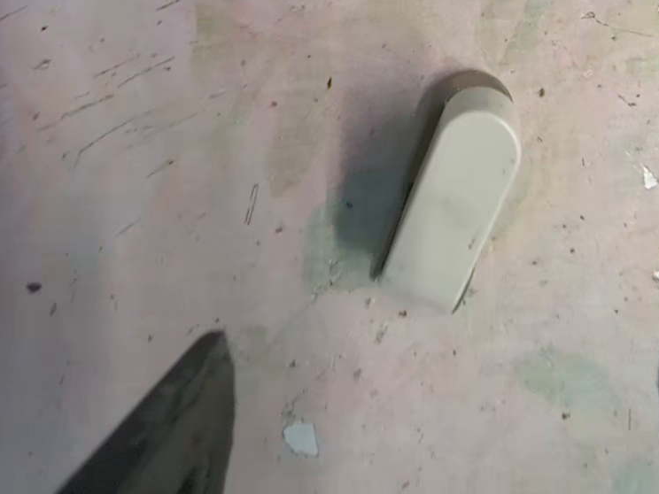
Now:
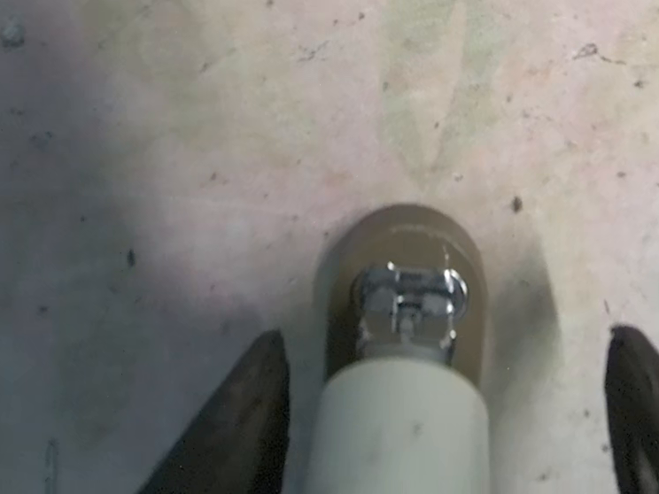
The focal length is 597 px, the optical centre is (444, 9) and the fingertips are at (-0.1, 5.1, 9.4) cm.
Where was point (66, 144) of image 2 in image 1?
[310, 14]
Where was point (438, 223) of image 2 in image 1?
[499, 88]
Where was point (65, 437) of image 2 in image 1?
[266, 184]
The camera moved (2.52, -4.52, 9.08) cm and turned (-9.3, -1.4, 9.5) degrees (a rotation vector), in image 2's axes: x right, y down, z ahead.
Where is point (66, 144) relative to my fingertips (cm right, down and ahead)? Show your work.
Match in image 1: (310, 14)
Lens distortion: small
Without the rotation = (310, 14) rotated by (9.3, 1.4, -9.5) degrees = (319, -62)
Shift in x = 319 - 66 = 253 px
Pixels from centre = 319 - 444 = -125 px
Depth = (focal length × move right - pixels from centre × move ahead) / shift = (597 × 2.52 - (-125) × 9.08) / 253 = (1504.44 - (-1135)) / 253 = 2639.44 / 253 = 10.4 cm
Right of the camera ≈ -6.6 cm
Down from the camera ≈ 2.2 cm
From the fingertips = (right, down, depth) - fingertips = (-6.6, 2.2, 10.4) - (-0.1, 5.1, 9.4) = (-6.5, -2.9, 1.0) cm
Between the fingers? no
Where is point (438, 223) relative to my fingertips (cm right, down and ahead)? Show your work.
Match in image 1: (499, 88)
Lens distortion: small
Without the rotation = (499, 88) rotated by (9.3, 1.4, -9.5) degrees = (518, -20)
Shift in y = -20 - 223 = -243 px
Pixels from centre = -20 - 9 = -29 px
Depth = (focal length × move down - pixels from centre × move ahead) / shift = (597 × (-4.52) - (-29) × 9.08) / (-243) = (-2698.44 - (-263.32)) / (-243) = -2435.12 / (-243) = 10.0 cm
Right of the camera ≈ -0.1 cm
Down from the camera ≈ 3.3 cm
From the fingertips = (right, down, depth) - fingertips = (-0.1, 3.3, 10.0) - (-0.1, 5.1, 9.4) = (0.0, -1.8, 0.6) cm
Between the fingers? maybe
